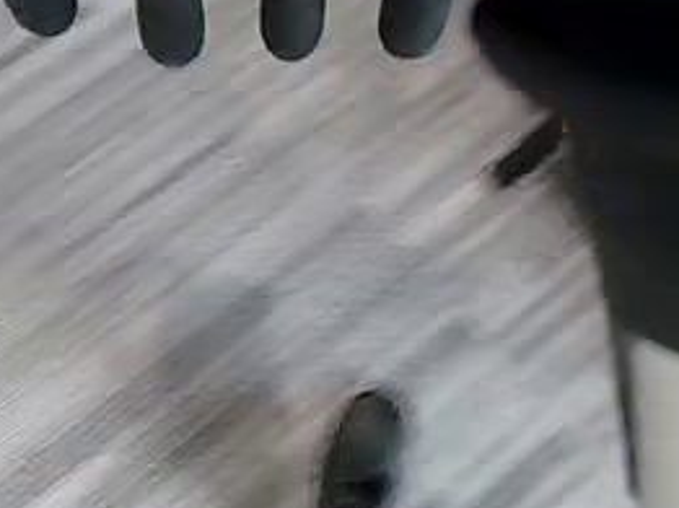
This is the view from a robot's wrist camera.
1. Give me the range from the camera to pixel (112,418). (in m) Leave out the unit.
0.615
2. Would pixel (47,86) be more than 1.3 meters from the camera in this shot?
No.
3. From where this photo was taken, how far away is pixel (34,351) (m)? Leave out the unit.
0.611
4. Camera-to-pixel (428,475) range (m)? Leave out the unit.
0.666
